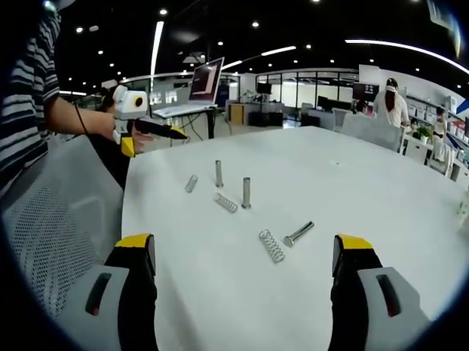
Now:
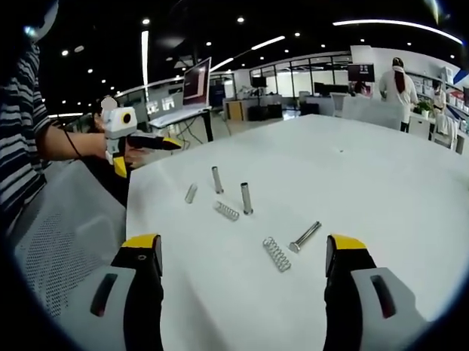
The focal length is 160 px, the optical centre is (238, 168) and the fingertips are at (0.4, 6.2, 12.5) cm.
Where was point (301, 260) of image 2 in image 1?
[295, 254]
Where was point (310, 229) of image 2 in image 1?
[304, 227]
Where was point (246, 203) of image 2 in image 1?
[246, 198]
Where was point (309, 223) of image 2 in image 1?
[303, 221]
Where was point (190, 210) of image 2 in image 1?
[189, 199]
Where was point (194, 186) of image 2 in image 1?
[194, 177]
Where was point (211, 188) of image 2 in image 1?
[211, 181]
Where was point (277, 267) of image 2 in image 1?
[271, 258]
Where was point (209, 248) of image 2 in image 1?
[207, 236]
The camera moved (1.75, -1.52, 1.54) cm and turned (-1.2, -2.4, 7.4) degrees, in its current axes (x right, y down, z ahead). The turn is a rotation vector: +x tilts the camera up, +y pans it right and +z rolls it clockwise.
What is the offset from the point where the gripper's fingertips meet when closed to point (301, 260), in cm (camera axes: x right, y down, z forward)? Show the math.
Same point in image 1: (295, 254)
Lens distortion: too large to triangulate
Estimated depth ≈ 16.3 cm
Right of the camera ≈ 7.8 cm
Down from the camera ≈ 11.6 cm
From the fingertips = (right, down, depth) - fingertips = (7.8, 11.6, 16.3) - (0.4, 6.2, 12.5) = (7.4, 5.4, 3.8) cm
Would the fingertips close on that exact spot? no
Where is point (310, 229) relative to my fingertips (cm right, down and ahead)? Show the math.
Same point in image 1: (304, 227)
Lens distortion: too large to triangulate
Estimated depth ≈ 20.3 cm
Right of the camera ≈ 10.4 cm
Down from the camera ≈ 8.9 cm
From the fingertips = (right, down, depth) - fingertips = (10.4, 8.9, 20.3) - (0.4, 6.2, 12.5) = (10.0, 2.7, 7.8) cm
Would the fingertips close on that exact spot? no
